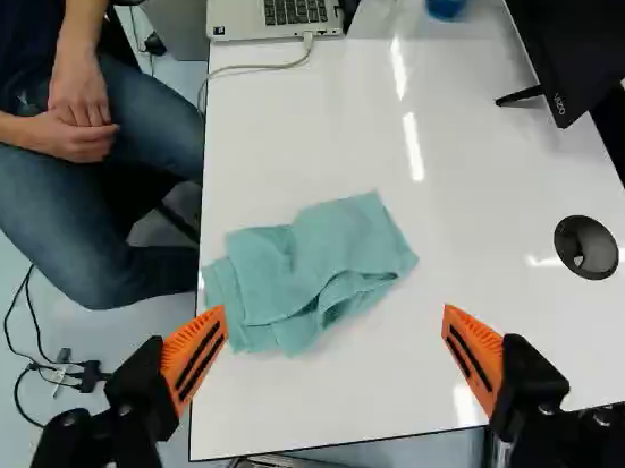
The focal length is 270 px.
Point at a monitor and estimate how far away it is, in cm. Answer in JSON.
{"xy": [598, 26], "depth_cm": 29.3}
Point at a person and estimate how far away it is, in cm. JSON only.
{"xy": [25, 139], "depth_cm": 49.5}
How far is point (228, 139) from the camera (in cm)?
38.5
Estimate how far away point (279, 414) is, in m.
0.283
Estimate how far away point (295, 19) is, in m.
0.439
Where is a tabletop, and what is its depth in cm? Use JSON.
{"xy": [467, 230], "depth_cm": 35.6}
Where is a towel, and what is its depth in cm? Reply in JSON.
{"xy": [318, 266], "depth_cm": 29.5}
